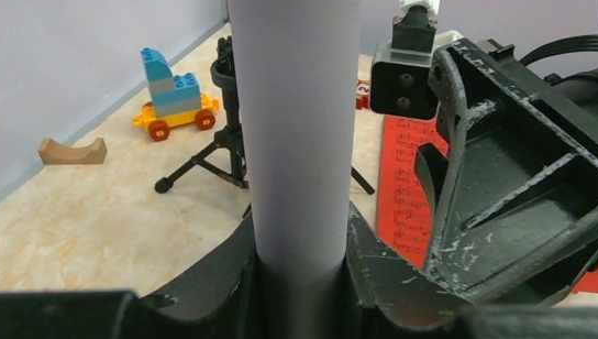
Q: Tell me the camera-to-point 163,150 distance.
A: ~637 mm
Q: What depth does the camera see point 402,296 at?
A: ~77 mm
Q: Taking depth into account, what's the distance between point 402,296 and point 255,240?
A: ~35 mm
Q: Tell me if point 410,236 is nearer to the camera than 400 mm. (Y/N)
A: N
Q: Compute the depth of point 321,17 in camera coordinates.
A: ~64 mm
